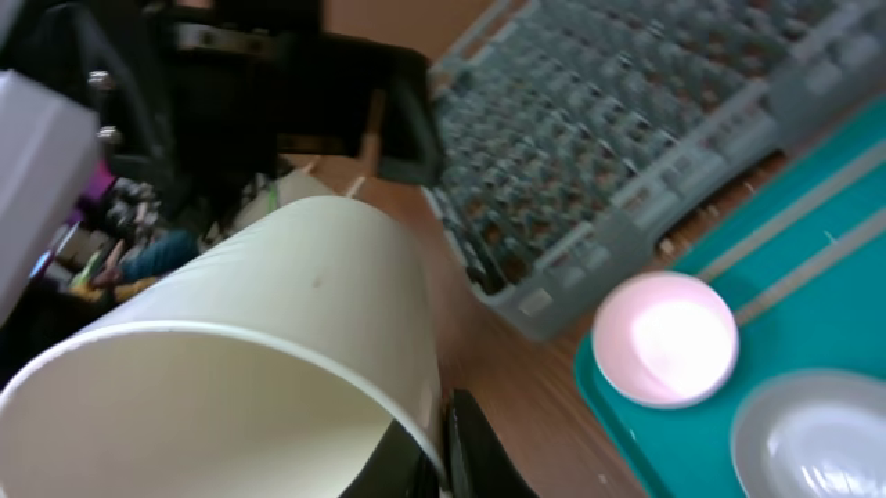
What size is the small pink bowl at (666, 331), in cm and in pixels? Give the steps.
True size ~ 12.3 cm
Edge pixels: (665, 271), (665, 408)
Apparent size = 408 - 271 = 137 px
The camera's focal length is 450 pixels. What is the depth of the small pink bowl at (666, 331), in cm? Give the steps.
Depth = focal length * true size / apparent size = 450 * 12.3 / 137 = 40.4 cm
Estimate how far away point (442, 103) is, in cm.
83.5
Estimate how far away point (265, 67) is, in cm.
21.0
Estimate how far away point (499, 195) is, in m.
0.654
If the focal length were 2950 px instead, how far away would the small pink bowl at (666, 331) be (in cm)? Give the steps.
Depth = focal length * true size / apparent size = 2950 * 12.3 / 137 = 264.9 cm
